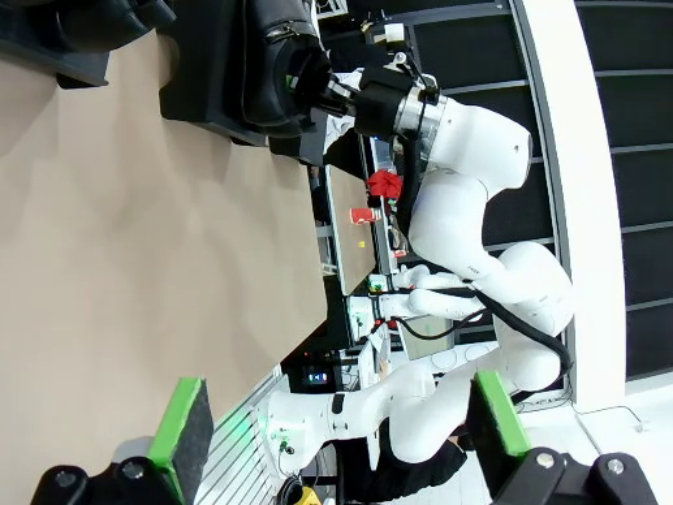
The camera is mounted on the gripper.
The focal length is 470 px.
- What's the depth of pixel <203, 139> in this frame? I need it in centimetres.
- 65.2 cm
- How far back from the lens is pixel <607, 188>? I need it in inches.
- 167.3 in
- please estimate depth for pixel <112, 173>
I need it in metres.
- 0.435 m
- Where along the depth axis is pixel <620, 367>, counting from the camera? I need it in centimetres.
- 433.4 cm
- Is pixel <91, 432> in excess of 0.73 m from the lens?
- no
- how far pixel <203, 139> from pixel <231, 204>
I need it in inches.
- 4.7 in
